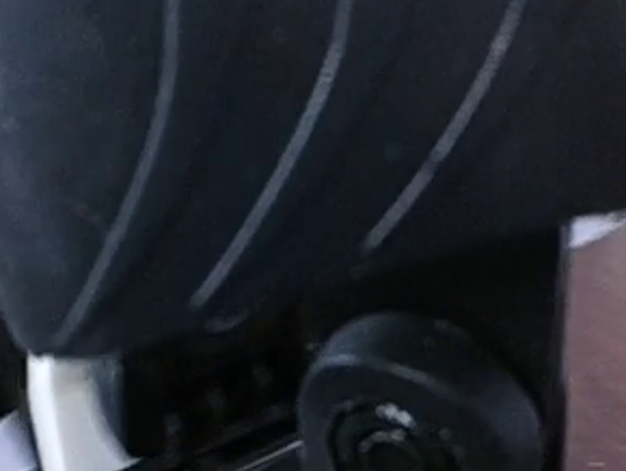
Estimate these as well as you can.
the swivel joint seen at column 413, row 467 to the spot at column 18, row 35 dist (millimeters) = 39
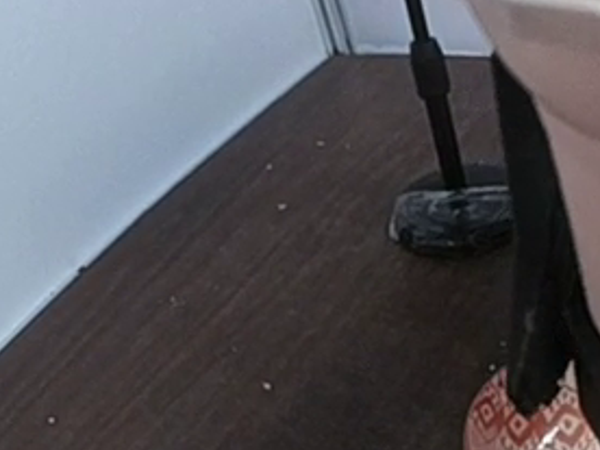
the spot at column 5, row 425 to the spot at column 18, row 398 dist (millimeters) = 27
